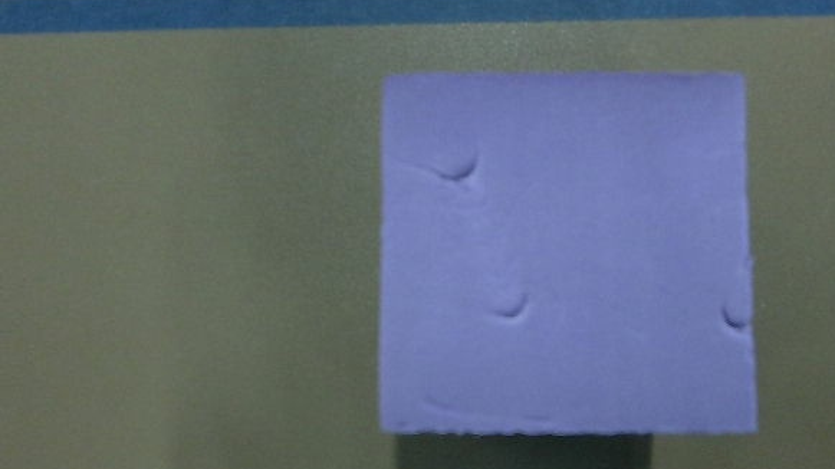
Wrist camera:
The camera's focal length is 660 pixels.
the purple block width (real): 2.4 inches.
